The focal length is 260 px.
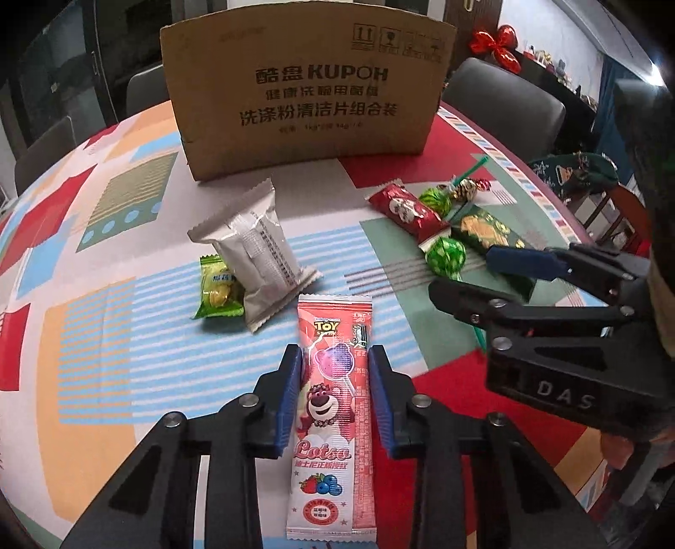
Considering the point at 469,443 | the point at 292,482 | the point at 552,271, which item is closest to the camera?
the point at 469,443

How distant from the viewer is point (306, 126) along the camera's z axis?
0.187 metres

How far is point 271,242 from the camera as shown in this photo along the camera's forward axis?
12.2cm

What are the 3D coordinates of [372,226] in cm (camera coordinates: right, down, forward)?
(2.7, -4.4, 18.0)

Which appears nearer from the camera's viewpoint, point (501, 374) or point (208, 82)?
point (501, 374)

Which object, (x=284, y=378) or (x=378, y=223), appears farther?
(x=378, y=223)

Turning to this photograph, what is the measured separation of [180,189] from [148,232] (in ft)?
0.185

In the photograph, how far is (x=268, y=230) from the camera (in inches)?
4.78

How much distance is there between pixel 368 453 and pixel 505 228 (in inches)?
7.56

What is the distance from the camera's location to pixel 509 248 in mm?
144

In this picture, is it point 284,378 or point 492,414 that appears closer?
point 492,414

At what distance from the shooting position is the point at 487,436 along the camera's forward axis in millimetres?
61

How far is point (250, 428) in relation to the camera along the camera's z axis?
70mm

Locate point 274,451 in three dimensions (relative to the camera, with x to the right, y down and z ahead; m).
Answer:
(-0.018, 0.049, 0.065)

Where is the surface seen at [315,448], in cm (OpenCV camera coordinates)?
(-0.8, 6.8, 9.5)

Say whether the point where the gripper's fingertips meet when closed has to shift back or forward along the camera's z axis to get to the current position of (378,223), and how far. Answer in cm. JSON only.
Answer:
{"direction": "forward", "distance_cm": 5.1}

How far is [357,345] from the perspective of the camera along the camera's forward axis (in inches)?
4.84

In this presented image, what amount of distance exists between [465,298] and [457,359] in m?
0.040

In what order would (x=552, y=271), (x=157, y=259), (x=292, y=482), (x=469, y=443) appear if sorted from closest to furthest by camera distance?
(x=469, y=443) < (x=292, y=482) < (x=552, y=271) < (x=157, y=259)

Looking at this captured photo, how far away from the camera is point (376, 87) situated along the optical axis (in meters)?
0.166

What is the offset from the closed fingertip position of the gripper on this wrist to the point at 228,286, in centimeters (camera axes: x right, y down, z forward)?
(-5.7, -3.5, 0.1)

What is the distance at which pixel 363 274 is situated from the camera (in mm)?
158

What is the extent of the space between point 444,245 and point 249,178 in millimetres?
169

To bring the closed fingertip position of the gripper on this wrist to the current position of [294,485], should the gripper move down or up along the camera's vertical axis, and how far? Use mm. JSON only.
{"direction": "down", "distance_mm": 48}

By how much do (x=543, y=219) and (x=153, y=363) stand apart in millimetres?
367

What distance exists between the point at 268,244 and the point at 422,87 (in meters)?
0.196

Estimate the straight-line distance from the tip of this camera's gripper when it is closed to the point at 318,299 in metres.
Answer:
0.031
